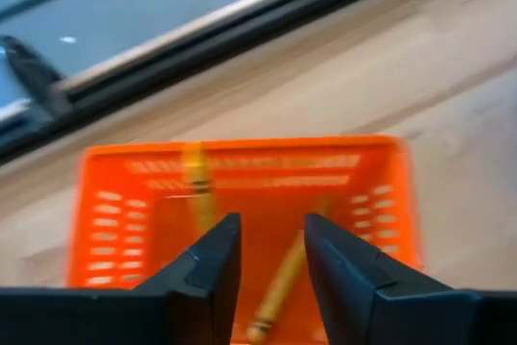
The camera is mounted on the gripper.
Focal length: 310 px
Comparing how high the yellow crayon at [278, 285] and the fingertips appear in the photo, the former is lower.
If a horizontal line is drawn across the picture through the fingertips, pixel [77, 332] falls below it.
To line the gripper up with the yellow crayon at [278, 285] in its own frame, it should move 0.6 centimeters to the right and 6.1 centimeters down.
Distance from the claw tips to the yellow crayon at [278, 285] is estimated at 7.5 centimeters.
